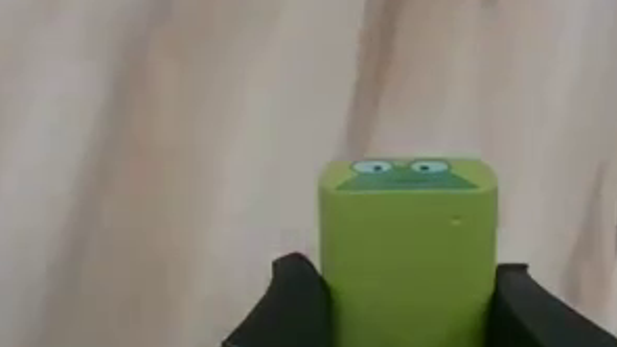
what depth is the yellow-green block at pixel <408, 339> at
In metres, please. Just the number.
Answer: 0.093
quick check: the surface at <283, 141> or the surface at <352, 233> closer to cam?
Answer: surface at <352, 233>
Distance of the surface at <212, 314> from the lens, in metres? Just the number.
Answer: 0.274
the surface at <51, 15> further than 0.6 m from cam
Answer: No
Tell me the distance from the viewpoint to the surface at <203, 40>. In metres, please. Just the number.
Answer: 0.300
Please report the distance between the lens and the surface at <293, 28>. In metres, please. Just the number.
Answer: 0.304
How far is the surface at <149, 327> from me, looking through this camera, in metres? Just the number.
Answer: 0.272
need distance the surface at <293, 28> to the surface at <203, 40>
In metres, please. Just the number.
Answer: 0.040
